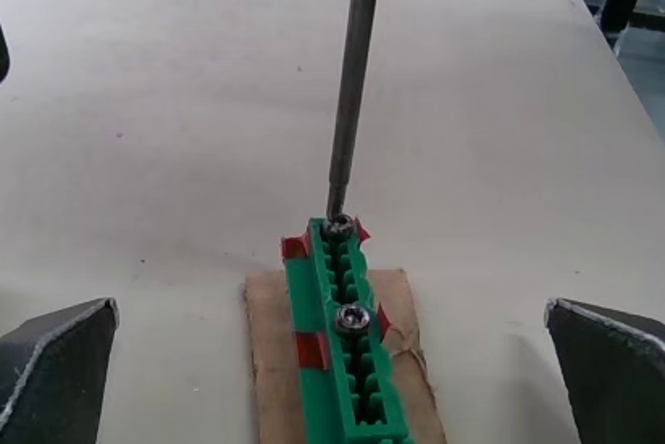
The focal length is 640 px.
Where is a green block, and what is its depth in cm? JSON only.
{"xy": [357, 431], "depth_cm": 8.4}
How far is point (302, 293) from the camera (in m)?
0.105
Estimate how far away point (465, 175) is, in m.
0.149
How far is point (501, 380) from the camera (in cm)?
10.7
